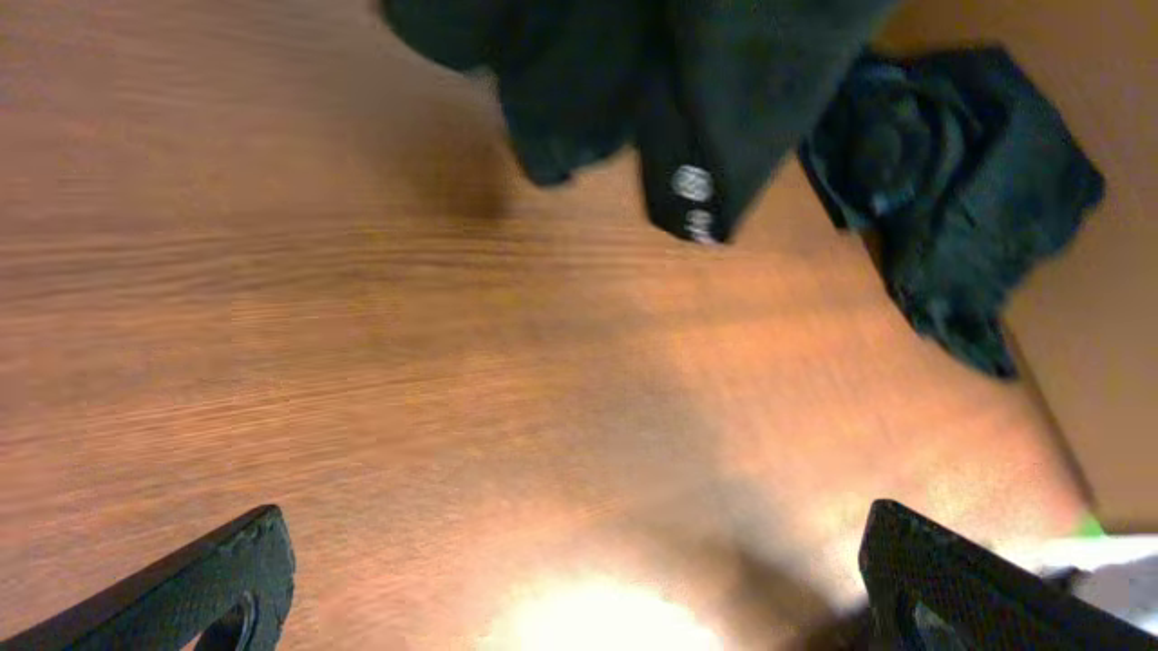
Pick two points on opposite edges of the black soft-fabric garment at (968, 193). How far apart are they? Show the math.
True size ≈ 25.3 cm
Edge pixels: (883, 257), (1063, 124)
Size in pixels = sqrt((1063 - 883)^2 + (257 - 124)^2) = 224 px
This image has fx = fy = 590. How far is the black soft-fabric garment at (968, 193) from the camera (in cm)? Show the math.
Depth = focal length * true size / size in pixels = 590 * 25.3 / 224 = 66.6 cm
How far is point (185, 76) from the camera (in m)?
0.331
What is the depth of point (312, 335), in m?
0.317
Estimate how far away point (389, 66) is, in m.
0.411
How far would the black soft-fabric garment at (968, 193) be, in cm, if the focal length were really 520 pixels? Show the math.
Depth = focal length * true size / size in pixels = 520 * 25.3 / 224 = 58.7 cm
